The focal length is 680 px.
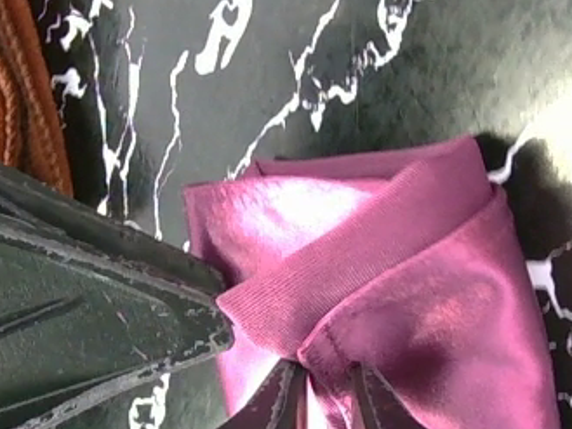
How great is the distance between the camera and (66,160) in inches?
10.51

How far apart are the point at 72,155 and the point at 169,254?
0.12 meters

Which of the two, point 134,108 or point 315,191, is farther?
point 134,108

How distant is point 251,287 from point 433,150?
52mm

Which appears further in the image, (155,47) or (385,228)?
(155,47)

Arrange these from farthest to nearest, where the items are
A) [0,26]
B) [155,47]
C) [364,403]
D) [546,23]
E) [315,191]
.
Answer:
[0,26]
[155,47]
[315,191]
[546,23]
[364,403]

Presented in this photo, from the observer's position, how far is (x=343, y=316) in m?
0.14

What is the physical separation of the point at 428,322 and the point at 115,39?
0.15 m

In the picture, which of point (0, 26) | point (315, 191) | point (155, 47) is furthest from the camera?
point (0, 26)

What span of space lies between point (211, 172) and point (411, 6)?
84 millimetres

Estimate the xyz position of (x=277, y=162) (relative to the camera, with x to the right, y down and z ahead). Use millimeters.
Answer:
(-2, -14, 189)

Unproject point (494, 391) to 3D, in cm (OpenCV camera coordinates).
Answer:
(4.5, 3.8, 14.0)

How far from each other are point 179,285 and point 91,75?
0.12 m

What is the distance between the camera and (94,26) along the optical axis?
24.6 cm

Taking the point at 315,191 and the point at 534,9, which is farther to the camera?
the point at 315,191

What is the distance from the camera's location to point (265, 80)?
19.3cm

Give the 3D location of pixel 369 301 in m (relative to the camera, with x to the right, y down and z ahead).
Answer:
(0.017, 0.018, 0.136)

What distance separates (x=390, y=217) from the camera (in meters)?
0.14

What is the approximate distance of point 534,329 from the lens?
138 mm

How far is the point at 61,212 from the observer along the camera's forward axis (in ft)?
0.54

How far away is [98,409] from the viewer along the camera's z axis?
293mm

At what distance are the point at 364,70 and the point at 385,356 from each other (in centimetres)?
7.1

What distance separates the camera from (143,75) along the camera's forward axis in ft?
0.76
